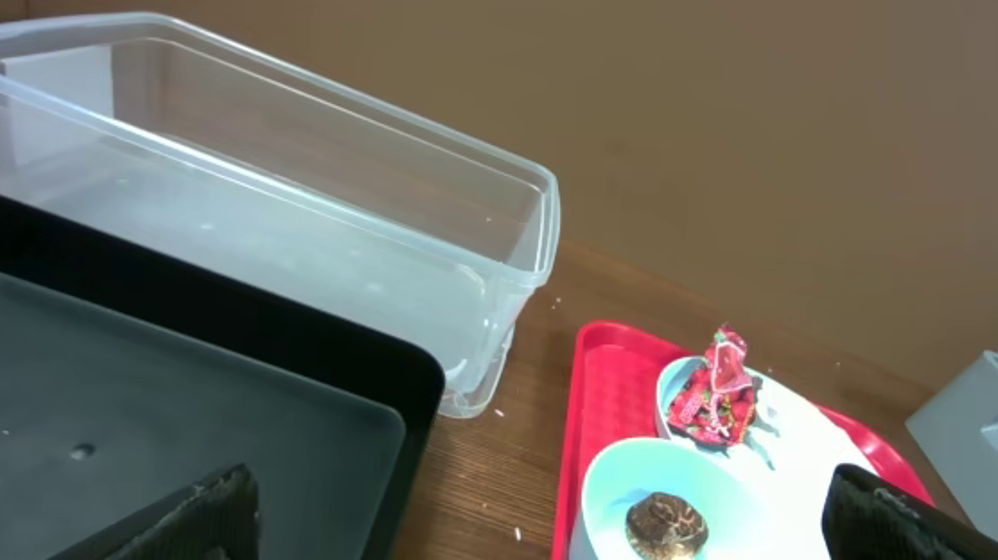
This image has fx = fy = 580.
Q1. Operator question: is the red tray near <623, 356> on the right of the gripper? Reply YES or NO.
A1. YES

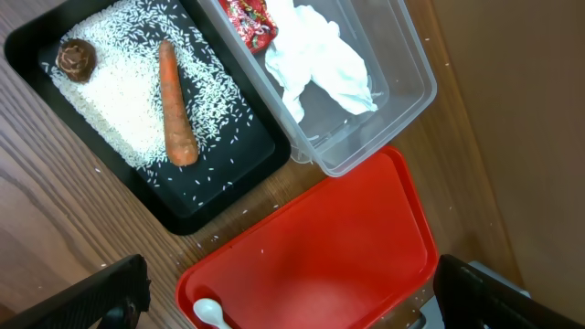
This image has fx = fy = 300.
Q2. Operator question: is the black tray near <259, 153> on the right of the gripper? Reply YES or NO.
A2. NO

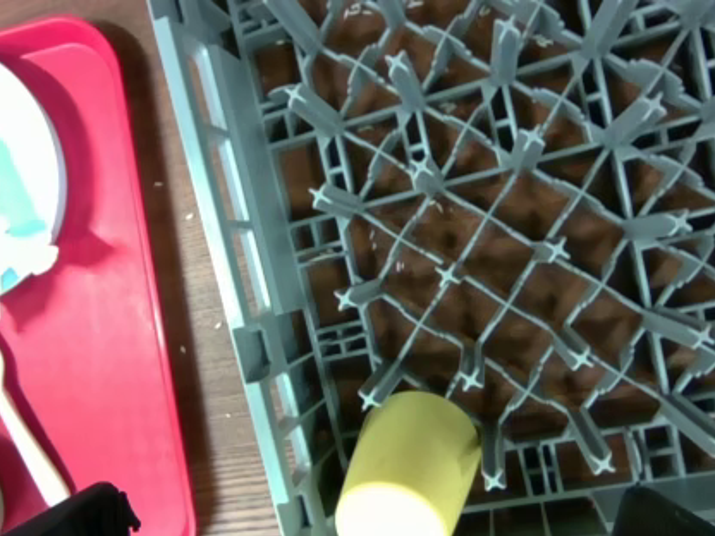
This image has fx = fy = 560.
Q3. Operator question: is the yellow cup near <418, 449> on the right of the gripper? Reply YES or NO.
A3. YES

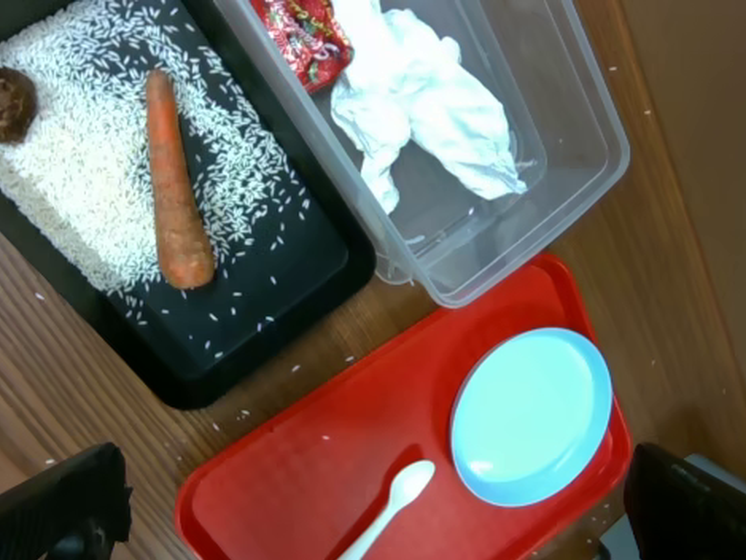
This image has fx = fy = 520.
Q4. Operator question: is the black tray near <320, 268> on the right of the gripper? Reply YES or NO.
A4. NO

